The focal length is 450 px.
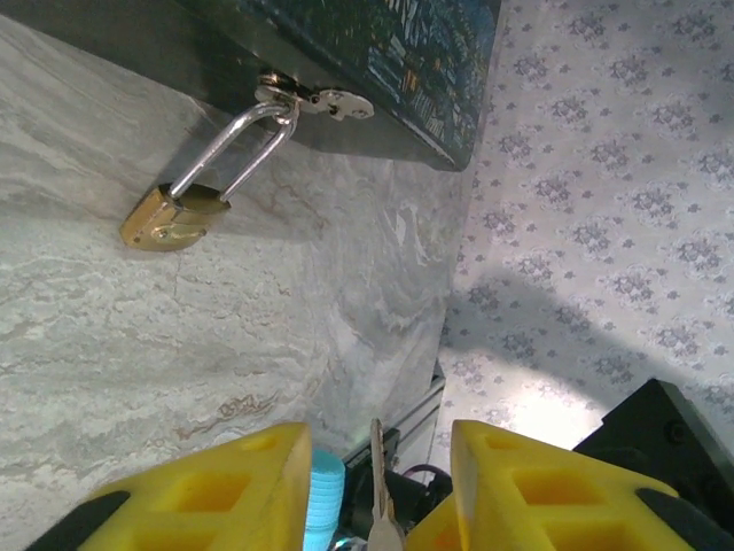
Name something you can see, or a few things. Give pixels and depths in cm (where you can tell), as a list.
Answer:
- painted box (390, 56): 13.0 cm
- thin silvery key (379, 483)
- brass padlock (171, 218): 15.0 cm

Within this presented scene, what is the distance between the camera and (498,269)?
0.679 meters

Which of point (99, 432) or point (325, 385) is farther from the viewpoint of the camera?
point (325, 385)

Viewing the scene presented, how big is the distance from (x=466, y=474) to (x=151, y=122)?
0.504 feet

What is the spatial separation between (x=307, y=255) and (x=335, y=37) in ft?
0.581

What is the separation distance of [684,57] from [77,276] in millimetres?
729

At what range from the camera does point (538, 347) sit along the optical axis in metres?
0.657

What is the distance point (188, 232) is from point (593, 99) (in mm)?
644

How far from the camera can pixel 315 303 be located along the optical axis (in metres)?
0.292

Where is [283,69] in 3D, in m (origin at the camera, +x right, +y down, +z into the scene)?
(-0.022, -0.051, 0.109)

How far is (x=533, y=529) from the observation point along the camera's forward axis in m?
0.055

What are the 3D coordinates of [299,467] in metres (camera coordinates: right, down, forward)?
(-0.014, 0.037, 0.086)

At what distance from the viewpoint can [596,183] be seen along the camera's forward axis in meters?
0.627

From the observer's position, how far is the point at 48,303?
14.0 cm

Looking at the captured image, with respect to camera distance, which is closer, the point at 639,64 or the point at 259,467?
the point at 259,467

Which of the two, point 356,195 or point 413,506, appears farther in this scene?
point 413,506

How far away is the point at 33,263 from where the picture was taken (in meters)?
0.134

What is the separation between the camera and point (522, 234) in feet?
2.185
